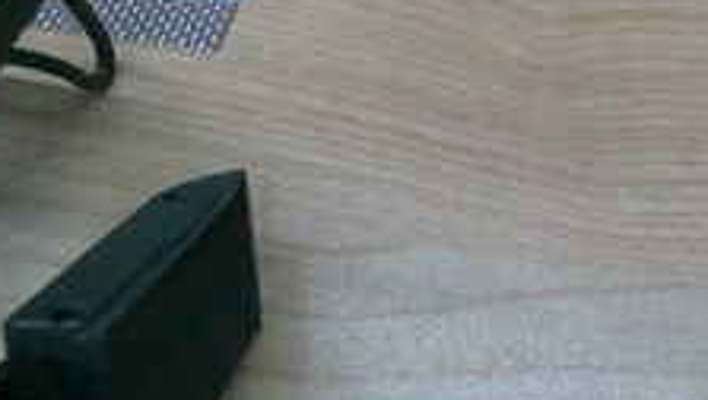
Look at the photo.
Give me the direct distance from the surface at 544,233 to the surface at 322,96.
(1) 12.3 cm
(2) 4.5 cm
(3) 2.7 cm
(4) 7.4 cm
2
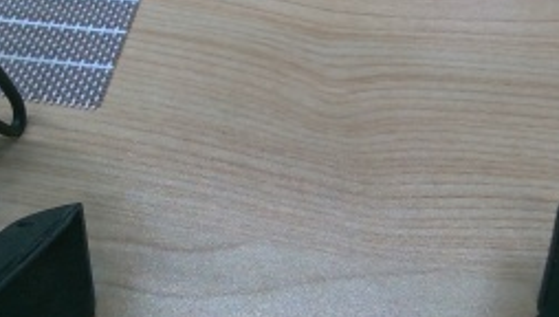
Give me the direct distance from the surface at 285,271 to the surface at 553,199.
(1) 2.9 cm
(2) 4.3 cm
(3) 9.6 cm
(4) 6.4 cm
4
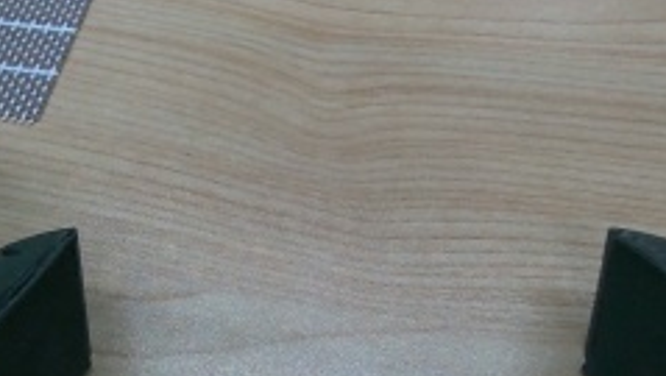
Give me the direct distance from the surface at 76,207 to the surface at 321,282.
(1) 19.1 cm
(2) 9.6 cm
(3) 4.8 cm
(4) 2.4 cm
3
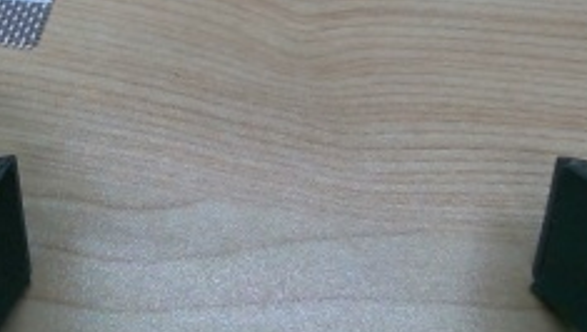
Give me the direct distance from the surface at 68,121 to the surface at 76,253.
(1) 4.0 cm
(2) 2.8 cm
2
